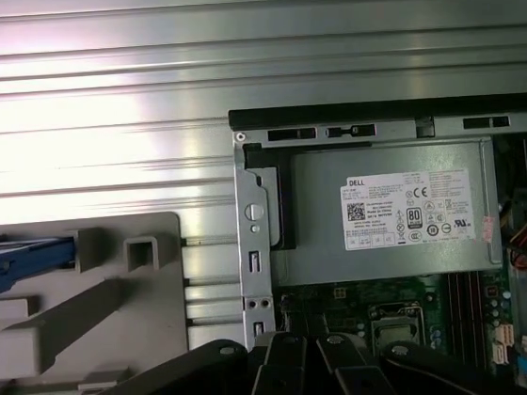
Question: Quick one: is the white paper label located at (401, 209) under 4 inches wide?
Answer: Yes.

Question: Figure out whether the grey holder block located at (150, 249) or the white paper label located at (401, 209) is nearer the camera.
Answer: white paper label

Question: how long is the white paper label located at (401, 209) actually, not in the image
Report lengths in inches.
Answer: 3

